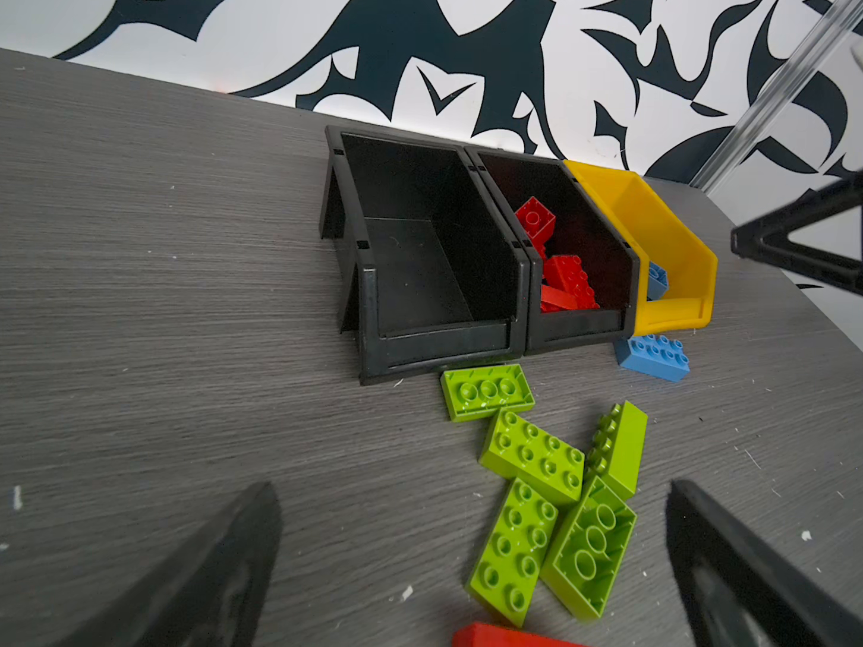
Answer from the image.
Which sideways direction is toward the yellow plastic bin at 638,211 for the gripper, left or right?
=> Right.
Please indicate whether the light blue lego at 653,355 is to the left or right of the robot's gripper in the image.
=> Right.
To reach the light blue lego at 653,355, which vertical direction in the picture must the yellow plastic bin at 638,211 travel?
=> Down.
